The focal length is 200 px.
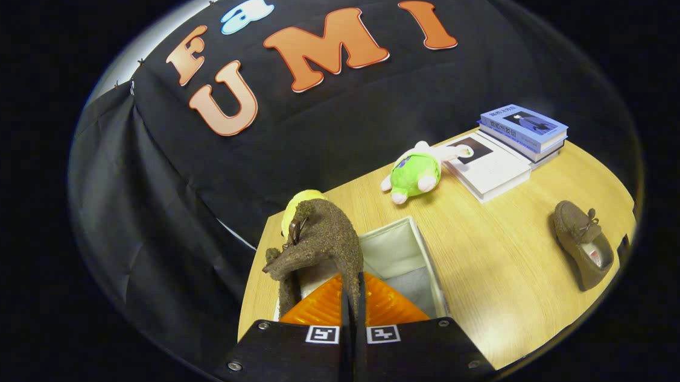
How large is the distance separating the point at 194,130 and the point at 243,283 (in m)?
0.856

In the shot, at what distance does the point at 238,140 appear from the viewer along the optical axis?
67.9cm

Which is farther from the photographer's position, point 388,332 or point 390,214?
point 390,214

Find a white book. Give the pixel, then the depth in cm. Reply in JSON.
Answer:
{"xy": [490, 168], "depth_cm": 37.6}

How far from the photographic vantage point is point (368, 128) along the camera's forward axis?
666 mm

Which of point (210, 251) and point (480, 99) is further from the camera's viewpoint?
point (210, 251)

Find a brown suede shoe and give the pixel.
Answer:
[573, 226]

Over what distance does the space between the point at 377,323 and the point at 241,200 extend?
91.8 centimetres

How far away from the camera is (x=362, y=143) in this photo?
0.704m

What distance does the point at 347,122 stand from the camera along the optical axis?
25.74 inches

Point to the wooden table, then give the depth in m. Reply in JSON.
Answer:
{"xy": [494, 281], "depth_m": 0.217}

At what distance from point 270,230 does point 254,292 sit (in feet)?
0.952

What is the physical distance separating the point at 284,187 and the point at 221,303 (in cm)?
70.6

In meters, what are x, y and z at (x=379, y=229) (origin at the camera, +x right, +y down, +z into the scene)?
(0.050, 0.058, 0.249)

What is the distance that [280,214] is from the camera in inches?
30.11

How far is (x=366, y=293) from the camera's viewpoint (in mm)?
107

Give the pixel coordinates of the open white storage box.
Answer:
[427,256]

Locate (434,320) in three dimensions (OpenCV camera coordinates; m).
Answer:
(0.041, 0.068, 0.063)

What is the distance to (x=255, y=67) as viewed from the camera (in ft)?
1.668

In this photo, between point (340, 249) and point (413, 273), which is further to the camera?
point (413, 273)

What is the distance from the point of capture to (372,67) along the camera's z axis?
527mm
